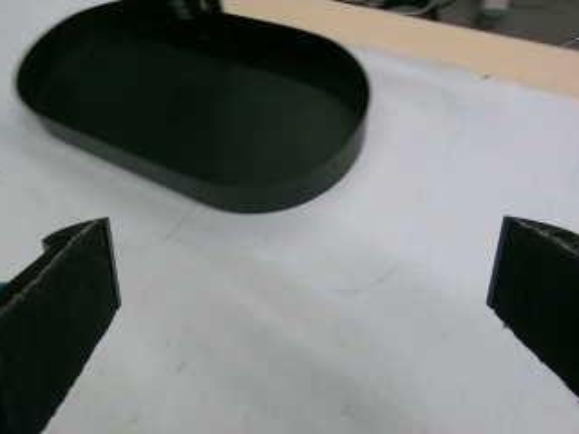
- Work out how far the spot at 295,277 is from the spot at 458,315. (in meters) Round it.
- About 0.09 meters, straight-line.
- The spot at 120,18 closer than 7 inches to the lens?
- nope
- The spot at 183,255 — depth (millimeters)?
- Its depth is about 239 millimeters.
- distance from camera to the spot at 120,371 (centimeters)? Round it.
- Roughly 20 centimeters.
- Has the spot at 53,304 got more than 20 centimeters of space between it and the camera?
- nope
